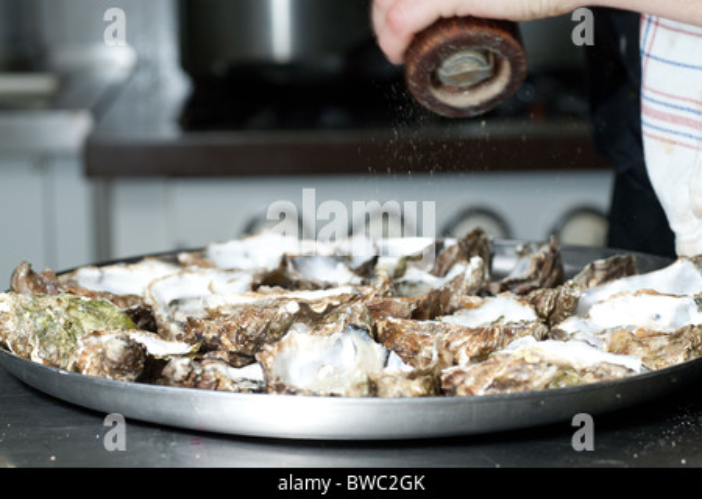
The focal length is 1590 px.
Q: Jaw opening for the wooden pepper mill?
A: 0.069 m
Q: Please determine how far apart the wooden pepper mill at (465, 66) and the oyster at (537, 368) are.
A: 0.240 m
Q: Estimate the physical length of the oyster at (537, 368) from the picture.
A: 0.090 m
Q: Please report the distance between the lens and the wooden pepper mill.
A: 0.901 m
